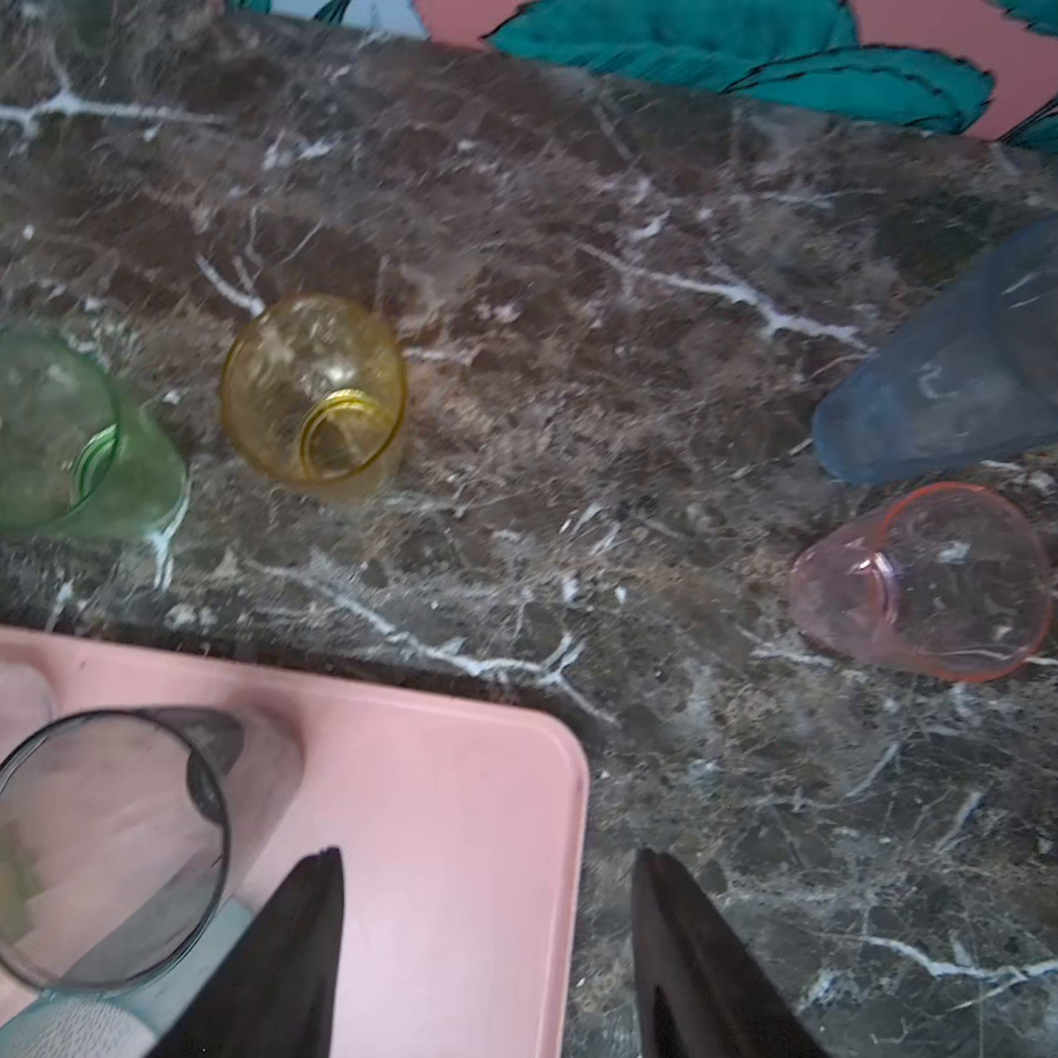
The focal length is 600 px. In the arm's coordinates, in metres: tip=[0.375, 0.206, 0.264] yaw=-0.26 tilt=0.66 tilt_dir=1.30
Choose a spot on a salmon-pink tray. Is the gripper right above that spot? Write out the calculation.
Salmon-pink tray: at (446, 787)
Spot straight below the gripper: (473, 731)
Gap right in the image ≈ -0.015 m
Gap up in the image ≈ -0.028 m
Image right, in the arm's axes = (cos(yaw), sin(yaw)) = (cos(-0.26), sin(-0.26)) = (0.966, -0.257)
Image up, in the arm's axes = (-sin(yaw), cos(yaw)) = (0.257, 0.966)
Move = gap right × image right + gap up × image up = -0.015 × (0.966, -0.257) + (-0.028) × (0.257, 0.966) = (-0.022, -0.023) m
New position = tip + move = (0.375, 0.206) + (-0.022, -0.023) = (0.353, 0.183) m
Distance to move = √((-0.022)² + (-0.023)²) = 0.032 m
Lined up (within 0.02 m)? 0.032 ≥ 0.02, so no
